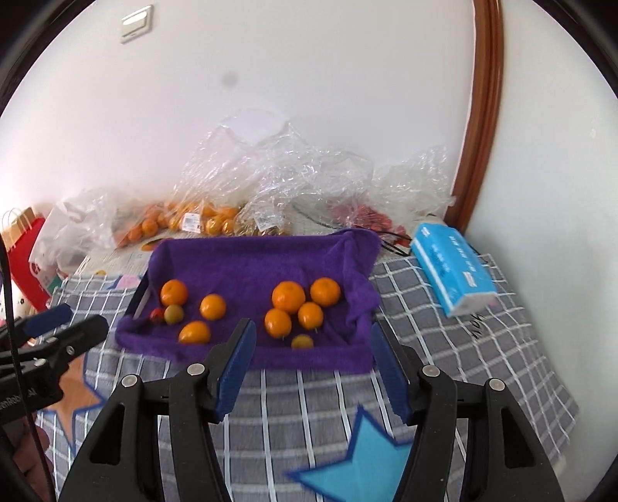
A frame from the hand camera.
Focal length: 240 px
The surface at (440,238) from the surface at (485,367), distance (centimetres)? 21.1 centimetres
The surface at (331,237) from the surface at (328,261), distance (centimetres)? 4.2 centimetres
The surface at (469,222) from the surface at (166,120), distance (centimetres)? 78.5 centimetres
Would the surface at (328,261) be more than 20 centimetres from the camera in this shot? yes
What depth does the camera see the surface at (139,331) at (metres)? 0.251 metres
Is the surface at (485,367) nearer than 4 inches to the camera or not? no
